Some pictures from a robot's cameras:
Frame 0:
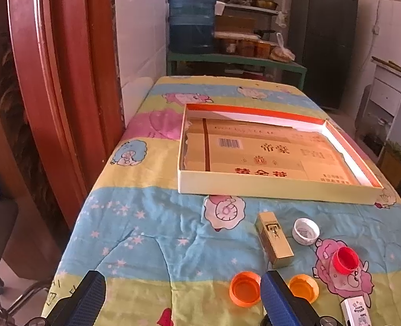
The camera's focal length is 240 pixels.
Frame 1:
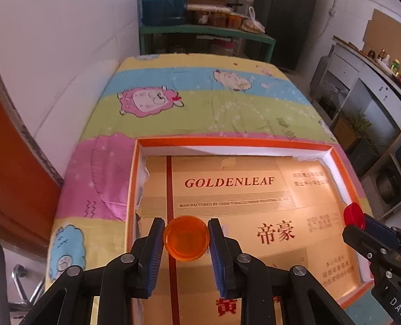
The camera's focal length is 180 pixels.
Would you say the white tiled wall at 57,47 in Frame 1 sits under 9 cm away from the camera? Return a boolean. False
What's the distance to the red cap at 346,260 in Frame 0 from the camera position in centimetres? 21.4 cm
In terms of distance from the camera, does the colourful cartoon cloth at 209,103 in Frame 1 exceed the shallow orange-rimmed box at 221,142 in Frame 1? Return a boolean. True
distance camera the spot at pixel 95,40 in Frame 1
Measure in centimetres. 27.4 cm
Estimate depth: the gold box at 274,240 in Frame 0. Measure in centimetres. 21.8 cm
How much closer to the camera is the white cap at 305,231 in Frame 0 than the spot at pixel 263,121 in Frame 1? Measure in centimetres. 6.3 cm
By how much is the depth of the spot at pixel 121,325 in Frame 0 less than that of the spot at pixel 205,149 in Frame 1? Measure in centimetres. 7.7 cm
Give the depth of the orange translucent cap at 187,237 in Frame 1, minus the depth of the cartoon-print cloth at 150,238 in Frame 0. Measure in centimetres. -11.7 cm
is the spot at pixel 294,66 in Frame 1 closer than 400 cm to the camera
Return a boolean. True
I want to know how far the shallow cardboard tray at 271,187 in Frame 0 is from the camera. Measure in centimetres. 28.3 cm
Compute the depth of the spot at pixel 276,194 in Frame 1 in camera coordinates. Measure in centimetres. 21.2 cm
